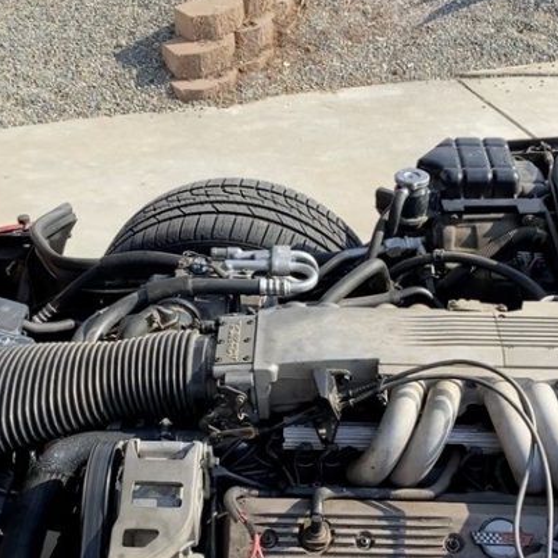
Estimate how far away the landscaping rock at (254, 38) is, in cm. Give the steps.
Opposite edges: (256, 20), (256, 67)
Actual size ≈ 28.8 cm
Apparent size = 67 - 20 = 47 px
Focal length ≈ 1050 px
Depth = focal length × actual size / apparent size = 1050 × 28.8 / 47 = 643.4 cm
